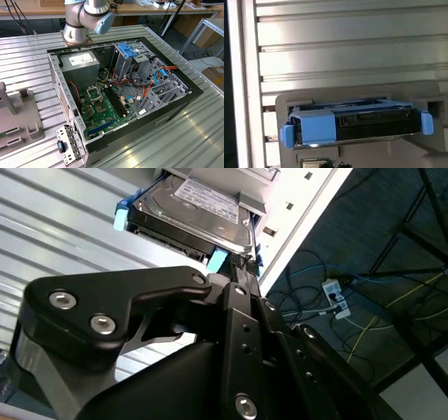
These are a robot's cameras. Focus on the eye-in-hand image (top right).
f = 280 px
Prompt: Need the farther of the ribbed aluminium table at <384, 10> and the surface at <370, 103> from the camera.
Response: The ribbed aluminium table at <384, 10>

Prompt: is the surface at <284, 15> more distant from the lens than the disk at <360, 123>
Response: Yes

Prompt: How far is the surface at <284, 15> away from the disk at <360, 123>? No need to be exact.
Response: About 21 cm

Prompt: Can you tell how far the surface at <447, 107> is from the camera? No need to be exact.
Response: About 34 cm

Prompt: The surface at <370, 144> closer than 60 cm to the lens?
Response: Yes

